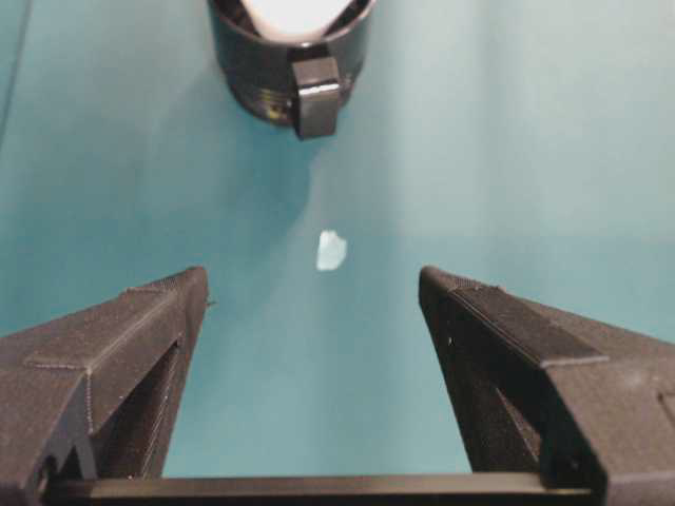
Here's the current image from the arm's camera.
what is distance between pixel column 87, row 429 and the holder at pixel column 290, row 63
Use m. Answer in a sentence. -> Going straight from pixel column 87, row 429 to the holder at pixel column 290, row 63 covers 0.195 m.
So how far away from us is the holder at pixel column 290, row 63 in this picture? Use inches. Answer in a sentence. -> The camera is separated from the holder at pixel column 290, row 63 by 10.2 in.
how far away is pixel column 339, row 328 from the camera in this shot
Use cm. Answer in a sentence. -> The estimated depth of pixel column 339, row 328 from the camera is 28.2 cm.
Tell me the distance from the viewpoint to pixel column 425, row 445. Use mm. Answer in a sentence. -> The depth of pixel column 425, row 445 is 266 mm.
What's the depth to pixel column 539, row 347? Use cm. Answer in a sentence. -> The estimated depth of pixel column 539, row 347 from the camera is 10.5 cm.
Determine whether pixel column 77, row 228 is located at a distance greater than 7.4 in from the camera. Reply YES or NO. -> YES
